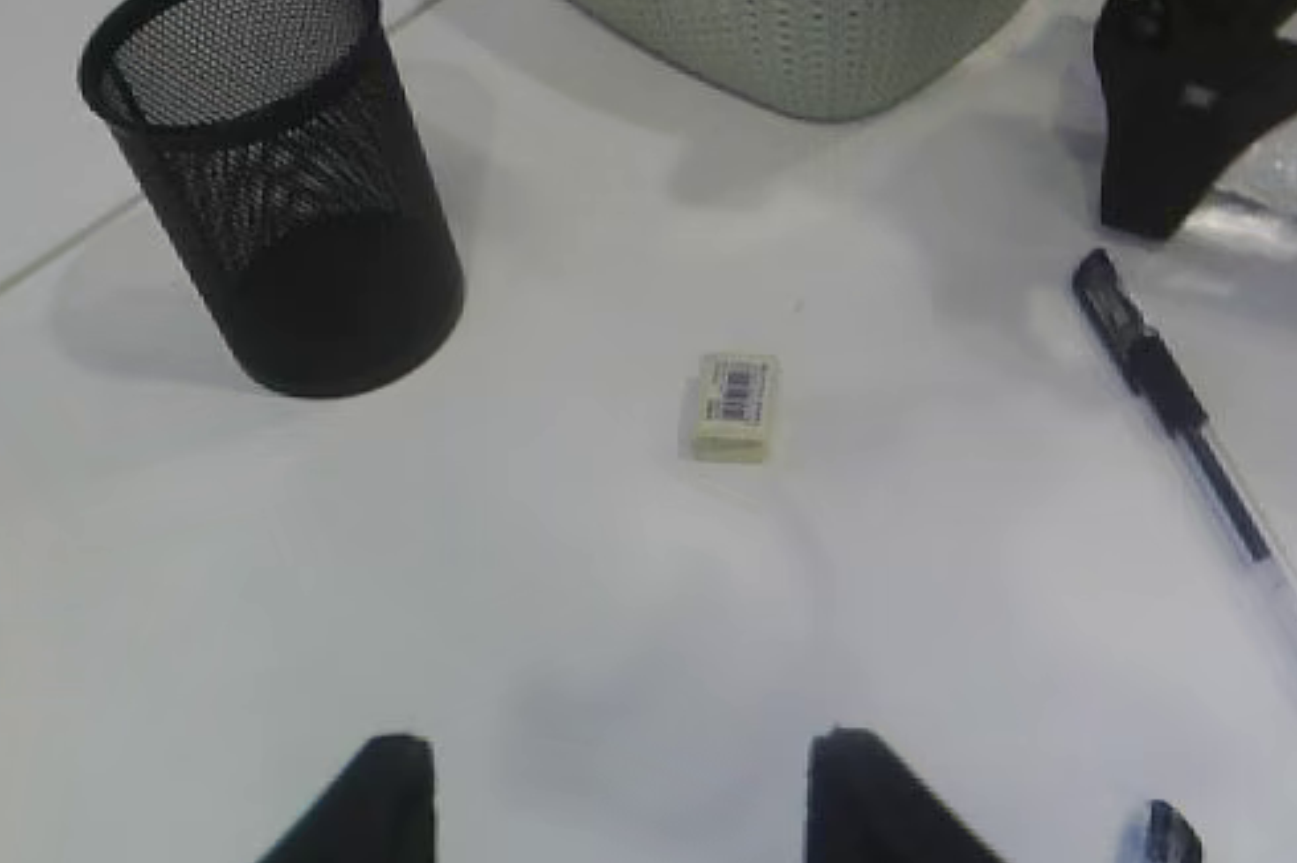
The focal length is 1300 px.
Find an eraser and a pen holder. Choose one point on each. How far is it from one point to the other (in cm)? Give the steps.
Eraser: at (731, 406), depth: about 36.9 cm
Pen holder: at (273, 168), depth: about 34.3 cm
Offset in the image plane: about 13.8 cm
Depth offset = 36.9 - 34.3 = 2.6 cm
Total distance = sqrt(offset in the image plane^2 + depth offset^2) = sqrt(13.8^2 + 2.6^2) = 14.0 cm
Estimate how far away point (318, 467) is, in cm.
39.2
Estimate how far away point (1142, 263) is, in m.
0.394
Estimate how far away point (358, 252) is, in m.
0.376
